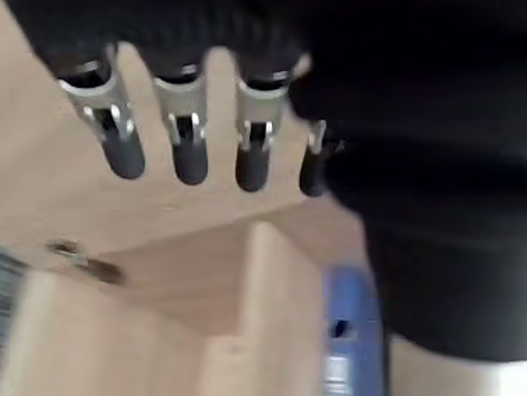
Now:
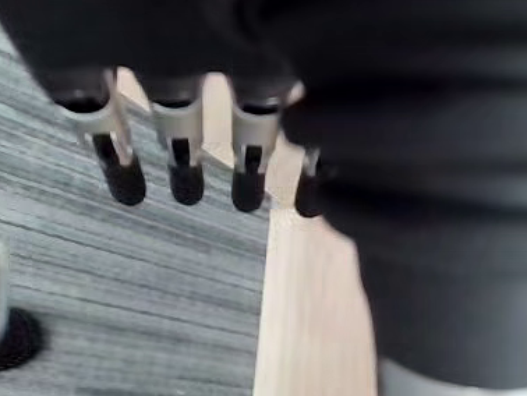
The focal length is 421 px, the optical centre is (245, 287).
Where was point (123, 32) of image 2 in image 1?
on the gripper
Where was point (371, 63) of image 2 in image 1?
on the gripper
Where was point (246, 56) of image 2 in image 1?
on the gripper
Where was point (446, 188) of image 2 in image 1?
on the gripper
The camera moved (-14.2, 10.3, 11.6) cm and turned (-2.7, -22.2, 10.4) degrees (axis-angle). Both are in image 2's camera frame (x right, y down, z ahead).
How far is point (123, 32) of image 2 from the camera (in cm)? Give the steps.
In image 1: it moves with the camera, so can't triangulate
Estimated depth ≈ 6.4 cm
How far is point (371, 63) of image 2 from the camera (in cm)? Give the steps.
In image 1: it moves with the camera, so can't triangulate
Estimated depth ≈ 4.6 cm
